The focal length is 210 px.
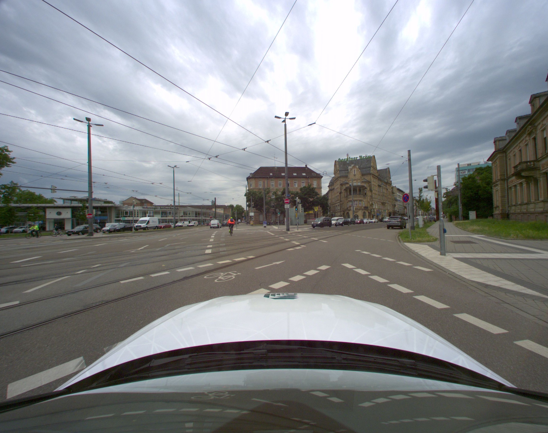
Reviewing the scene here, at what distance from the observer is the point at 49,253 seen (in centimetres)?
1045

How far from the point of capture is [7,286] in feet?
15.8

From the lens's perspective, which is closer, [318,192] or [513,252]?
[513,252]

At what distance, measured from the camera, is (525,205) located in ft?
80.0

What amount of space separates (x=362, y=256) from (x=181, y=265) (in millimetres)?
6430

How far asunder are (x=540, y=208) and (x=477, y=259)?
79.8 feet

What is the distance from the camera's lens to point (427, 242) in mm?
11399

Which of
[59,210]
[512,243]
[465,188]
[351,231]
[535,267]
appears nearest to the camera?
[535,267]

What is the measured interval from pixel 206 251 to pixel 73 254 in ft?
21.4

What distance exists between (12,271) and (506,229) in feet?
77.3

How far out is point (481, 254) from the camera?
7478 millimetres

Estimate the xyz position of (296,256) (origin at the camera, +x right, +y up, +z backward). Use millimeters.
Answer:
(714, -1559, -7791)

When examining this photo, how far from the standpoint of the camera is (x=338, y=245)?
1081 centimetres

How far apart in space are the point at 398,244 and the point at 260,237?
9.89 m

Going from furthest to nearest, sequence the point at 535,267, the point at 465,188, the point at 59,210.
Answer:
the point at 59,210
the point at 465,188
the point at 535,267

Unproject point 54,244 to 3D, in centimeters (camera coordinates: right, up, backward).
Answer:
(-1737, -223, -1594)

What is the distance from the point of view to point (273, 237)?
16185mm

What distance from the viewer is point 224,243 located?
1281 cm

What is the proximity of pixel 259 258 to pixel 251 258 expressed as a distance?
0.28 metres

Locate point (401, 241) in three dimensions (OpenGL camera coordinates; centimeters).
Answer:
(745, -156, -1232)

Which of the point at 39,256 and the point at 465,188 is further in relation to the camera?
the point at 465,188

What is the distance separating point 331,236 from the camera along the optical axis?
616 inches
